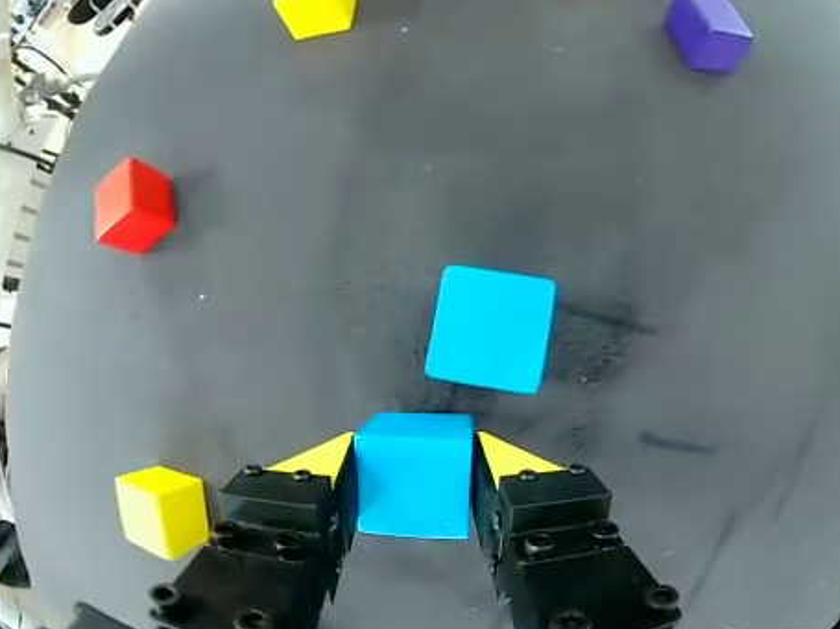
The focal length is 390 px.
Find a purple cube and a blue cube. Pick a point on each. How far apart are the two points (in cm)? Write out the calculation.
Purple cube: pixel (709, 34), depth ≈ 10.5 cm
Blue cube: pixel (493, 318), depth ≈ 9.8 cm
Difference across the image ≈ 15.7 cm
Depth difference = 10.5 - 9.8 = 0.7 cm
Straight-line distance = sqrt(difference across the image^2 + depth difference^2) = sqrt(15.7^2 + 0.7^2) = 15.7 cm
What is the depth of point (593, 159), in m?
0.130
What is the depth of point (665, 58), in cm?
13.1
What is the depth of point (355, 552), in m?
0.123
